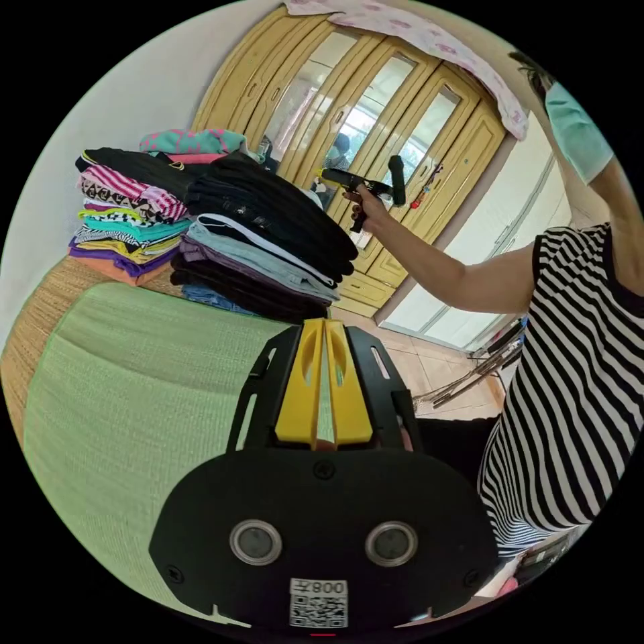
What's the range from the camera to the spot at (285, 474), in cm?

5

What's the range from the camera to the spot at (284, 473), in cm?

5

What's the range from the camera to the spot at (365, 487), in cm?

4

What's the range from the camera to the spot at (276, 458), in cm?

5

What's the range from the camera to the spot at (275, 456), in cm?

5

